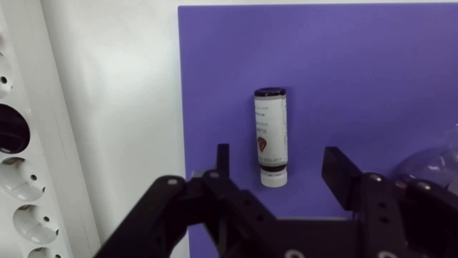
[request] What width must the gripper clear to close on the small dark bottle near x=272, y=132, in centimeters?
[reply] The small dark bottle near x=272, y=132: about 2.5 cm.
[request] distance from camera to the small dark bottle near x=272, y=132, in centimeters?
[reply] Maybe 20.5 cm.
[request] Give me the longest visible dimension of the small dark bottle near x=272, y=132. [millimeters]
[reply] Roughly 84 mm at its longest.
